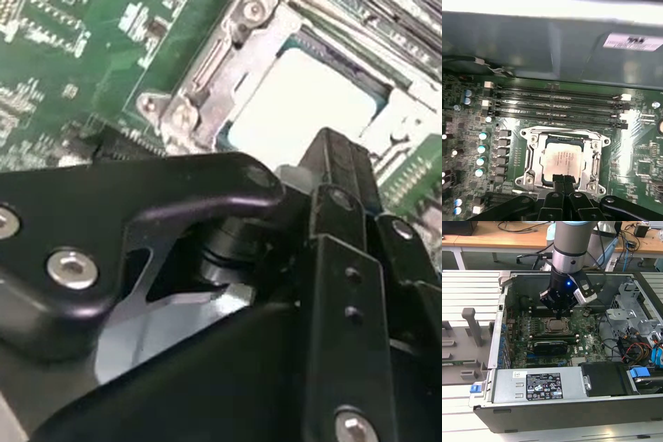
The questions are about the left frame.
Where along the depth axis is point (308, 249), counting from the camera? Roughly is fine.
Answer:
~99 millimetres.
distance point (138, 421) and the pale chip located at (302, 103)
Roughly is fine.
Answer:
~147 millimetres.
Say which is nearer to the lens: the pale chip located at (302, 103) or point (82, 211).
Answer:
Point (82, 211).
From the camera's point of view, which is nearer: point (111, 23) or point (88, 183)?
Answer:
Point (88, 183).
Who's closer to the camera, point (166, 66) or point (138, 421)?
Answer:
Point (138, 421).
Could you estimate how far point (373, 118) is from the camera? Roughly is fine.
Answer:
~193 millimetres.
